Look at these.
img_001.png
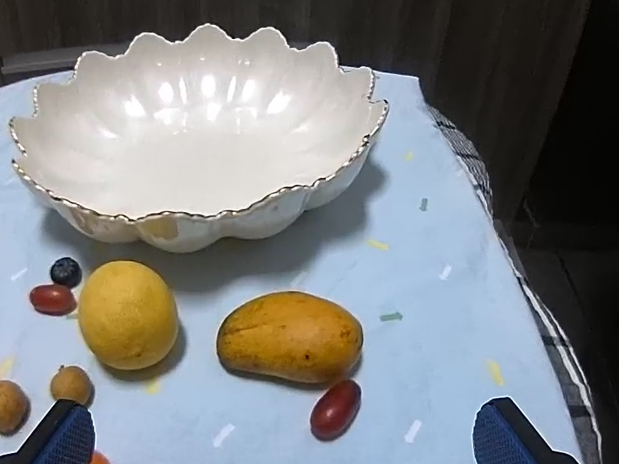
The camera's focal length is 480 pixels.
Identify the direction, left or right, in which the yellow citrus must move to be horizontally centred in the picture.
Right
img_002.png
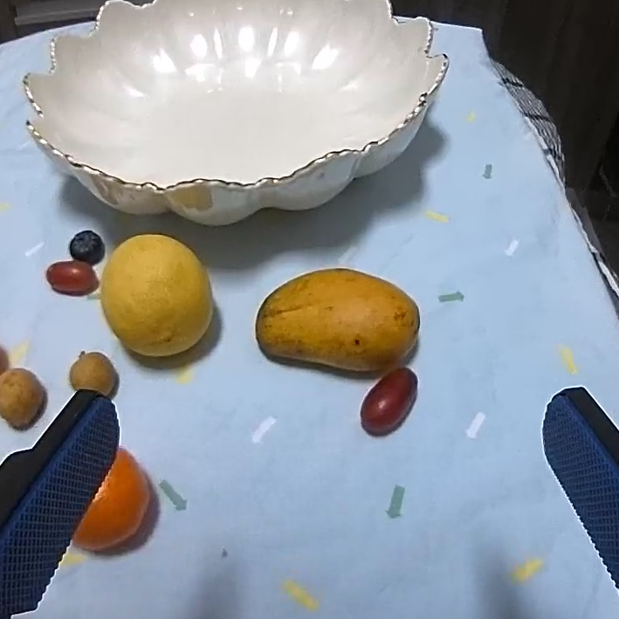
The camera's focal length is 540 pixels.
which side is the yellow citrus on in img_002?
Left
